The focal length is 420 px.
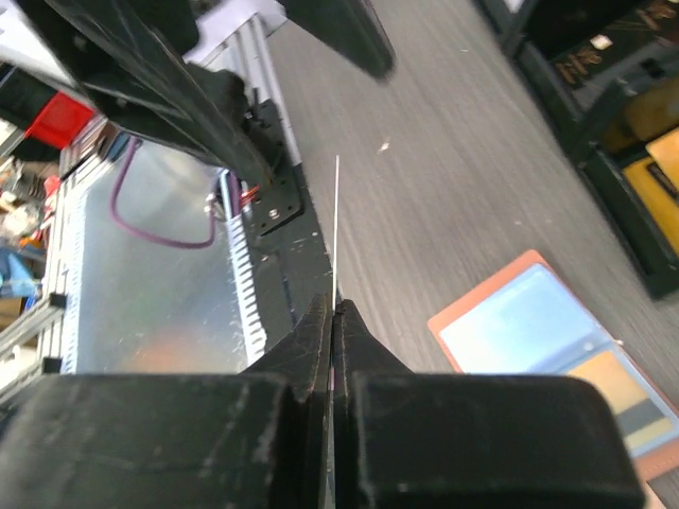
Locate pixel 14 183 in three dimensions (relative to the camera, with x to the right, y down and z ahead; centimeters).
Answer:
(-252.3, -54.1, 317.2)

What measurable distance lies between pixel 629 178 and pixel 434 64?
231 millimetres

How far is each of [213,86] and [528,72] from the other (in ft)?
0.945

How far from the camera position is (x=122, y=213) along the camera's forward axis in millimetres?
701

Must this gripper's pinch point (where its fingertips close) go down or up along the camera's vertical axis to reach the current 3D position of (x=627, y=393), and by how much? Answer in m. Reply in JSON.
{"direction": "down", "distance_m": 0.071}

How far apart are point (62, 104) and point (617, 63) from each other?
3.275 feet

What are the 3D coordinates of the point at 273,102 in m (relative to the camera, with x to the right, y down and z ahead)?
(-0.092, -0.205, 0.560)

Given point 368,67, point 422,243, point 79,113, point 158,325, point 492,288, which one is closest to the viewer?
point 368,67

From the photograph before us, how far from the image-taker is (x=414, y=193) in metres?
0.402

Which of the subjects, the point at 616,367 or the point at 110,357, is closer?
the point at 616,367

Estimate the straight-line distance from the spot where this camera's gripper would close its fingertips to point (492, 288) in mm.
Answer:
217

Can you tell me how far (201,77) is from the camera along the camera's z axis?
0.410 metres

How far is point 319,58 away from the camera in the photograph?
0.545 metres

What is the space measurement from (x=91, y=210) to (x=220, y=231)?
0.381 meters

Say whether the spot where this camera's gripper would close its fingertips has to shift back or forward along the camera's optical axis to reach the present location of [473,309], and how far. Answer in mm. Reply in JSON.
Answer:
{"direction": "forward", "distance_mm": 182}

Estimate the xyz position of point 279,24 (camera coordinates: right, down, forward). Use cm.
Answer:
(-9.3, -34.7, 62.4)

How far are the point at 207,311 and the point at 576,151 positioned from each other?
0.419 metres

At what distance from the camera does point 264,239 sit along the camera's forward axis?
0.493m

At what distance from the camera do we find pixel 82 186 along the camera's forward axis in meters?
0.819

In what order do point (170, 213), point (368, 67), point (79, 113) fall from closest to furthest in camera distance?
point (368, 67)
point (170, 213)
point (79, 113)

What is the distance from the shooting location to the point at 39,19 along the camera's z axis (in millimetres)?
134

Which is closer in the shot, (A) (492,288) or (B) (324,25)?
(B) (324,25)

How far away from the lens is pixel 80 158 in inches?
34.06

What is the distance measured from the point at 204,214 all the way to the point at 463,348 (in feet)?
1.315

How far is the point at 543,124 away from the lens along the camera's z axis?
13.90 inches

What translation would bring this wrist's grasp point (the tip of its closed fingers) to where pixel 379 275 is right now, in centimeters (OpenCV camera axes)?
(3.9, 0.2, 24.5)
